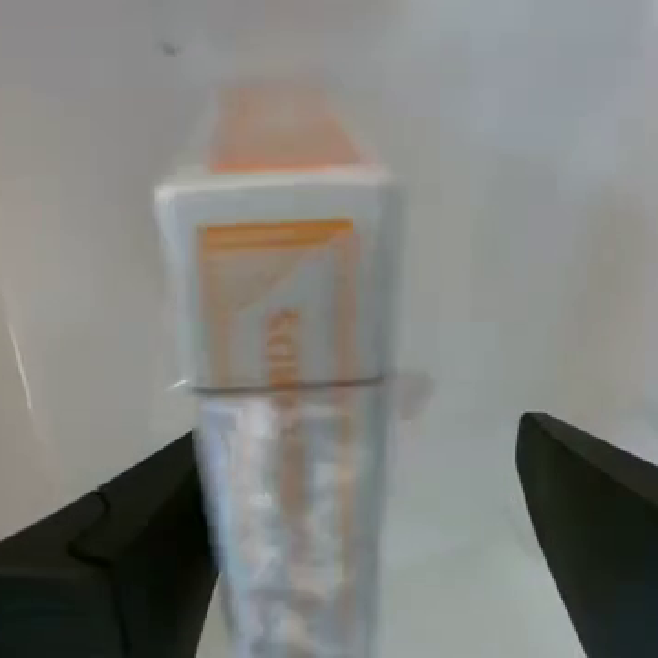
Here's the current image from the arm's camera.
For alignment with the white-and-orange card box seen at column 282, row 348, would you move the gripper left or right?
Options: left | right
left
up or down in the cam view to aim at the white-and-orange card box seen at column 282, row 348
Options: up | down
up
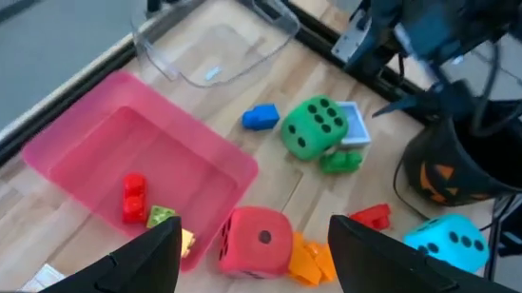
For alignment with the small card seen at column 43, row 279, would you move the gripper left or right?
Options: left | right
left
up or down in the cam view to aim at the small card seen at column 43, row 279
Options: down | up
down
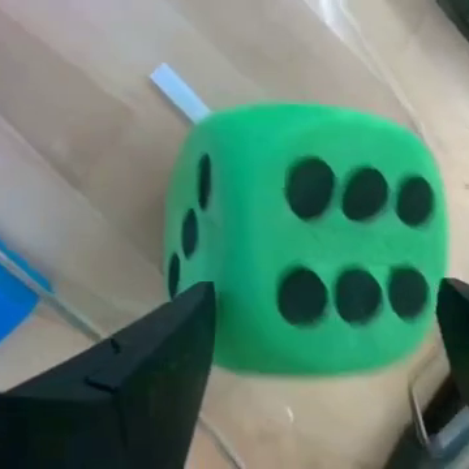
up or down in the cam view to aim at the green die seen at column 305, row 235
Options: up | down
up
